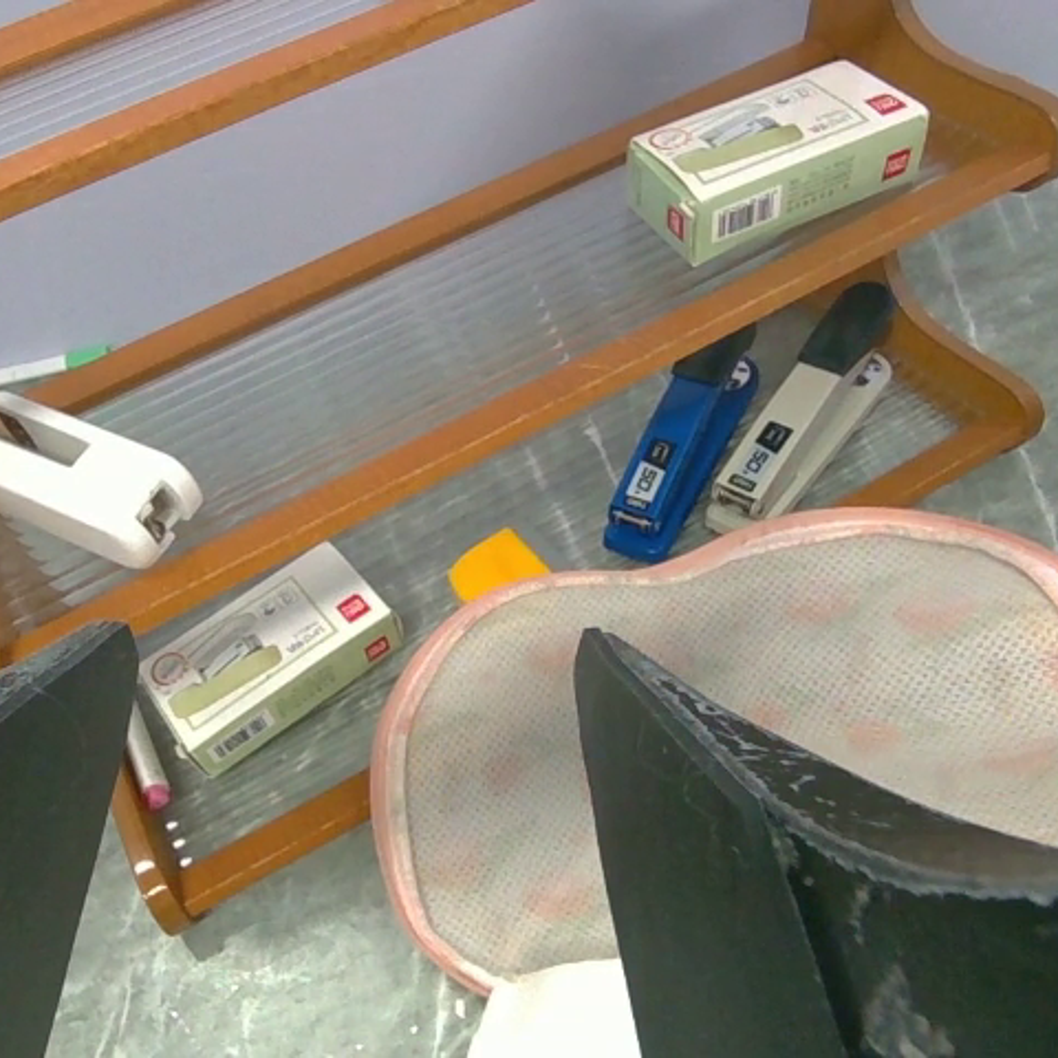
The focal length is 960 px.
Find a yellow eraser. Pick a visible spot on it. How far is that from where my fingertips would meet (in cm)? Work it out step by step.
Where the fingertips would meet: pixel (352, 646), depth ≈ 14.9 cm
Yellow eraser: pixel (501, 560), depth ≈ 46.9 cm
Forward = object depth - fingertip depth = 46.9 - 14.9 = 32.0 cm
Right of the fingertips ≈ 6.0 cm
Down from the fingertips ≈ -0.4 cm
Distance = √(forward² + right² + down²) = √(32.0² + 6.0² + (-0.4)²) = 32.6 cm
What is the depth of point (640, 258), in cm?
41.3
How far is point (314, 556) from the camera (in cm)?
46.9
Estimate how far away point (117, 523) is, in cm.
32.8
